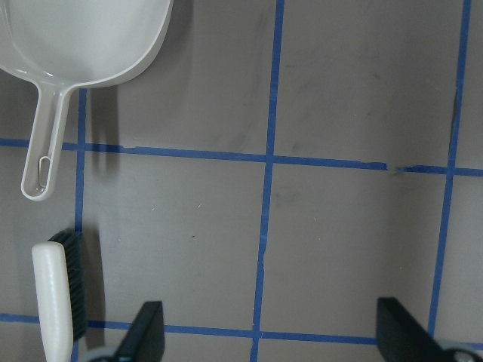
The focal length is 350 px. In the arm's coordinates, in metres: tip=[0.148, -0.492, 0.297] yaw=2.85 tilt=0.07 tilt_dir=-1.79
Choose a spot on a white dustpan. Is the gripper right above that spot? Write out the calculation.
White dustpan: at (64, 45)
Going straight down, the gripper lands at: (254, 219)
Offset right in the image ≈ -0.236 m
Offset up in the image ≈ 0.226 m
Image right, in the arm's axes = (cos(yaw), sin(yaw)) = (cos(2.85), sin(2.85)) = (-0.958, 0.287)
Image up, in the arm's axes = (-sin(yaw), cos(yaw)) = (-0.287, -0.958)
Move = offset right × image right + offset up × image up = -0.236 × (-0.958, 0.287) + 0.226 × (-0.287, -0.958) = (0.161, -0.284) m
New position = tip + move = (0.148, -0.492) + (0.161, -0.284) = (0.309, -0.776) m
Distance to move = √(0.161² + (-0.284)²) = 0.326 m
Lined up (within 0.02 m)? 0.326 ≥ 0.02, so no
